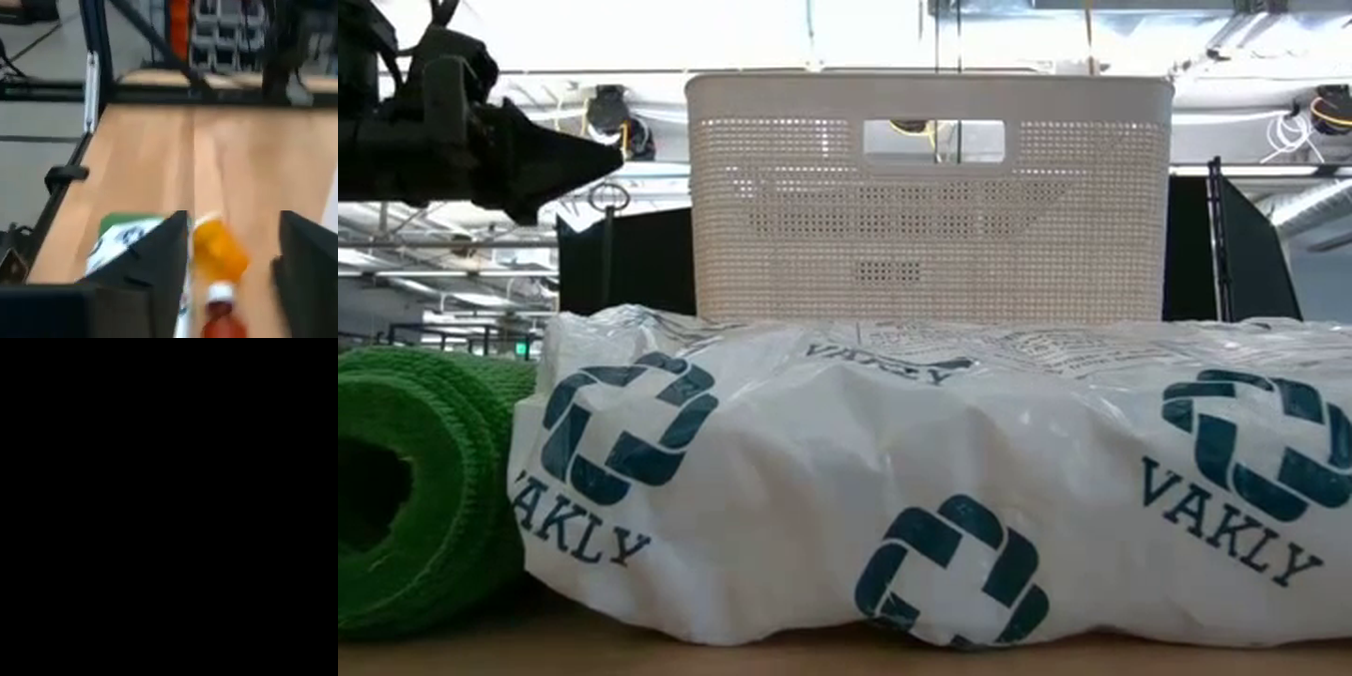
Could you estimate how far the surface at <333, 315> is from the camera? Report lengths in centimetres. Approximately 6.4 centimetres.
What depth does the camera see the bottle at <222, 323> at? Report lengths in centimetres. Approximately 27.0 centimetres.
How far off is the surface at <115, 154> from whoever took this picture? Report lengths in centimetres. Approximately 52.2 centimetres.
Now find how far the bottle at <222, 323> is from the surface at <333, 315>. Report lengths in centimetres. Approximately 23.1 centimetres.
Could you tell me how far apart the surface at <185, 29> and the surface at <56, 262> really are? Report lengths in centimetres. Approximately 227.4 centimetres.
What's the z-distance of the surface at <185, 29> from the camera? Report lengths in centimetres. Approximately 230.2 centimetres.
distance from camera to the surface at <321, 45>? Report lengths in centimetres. Approximately 39.7 centimetres.
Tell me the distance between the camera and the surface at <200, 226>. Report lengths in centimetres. Approximately 34.6 centimetres.
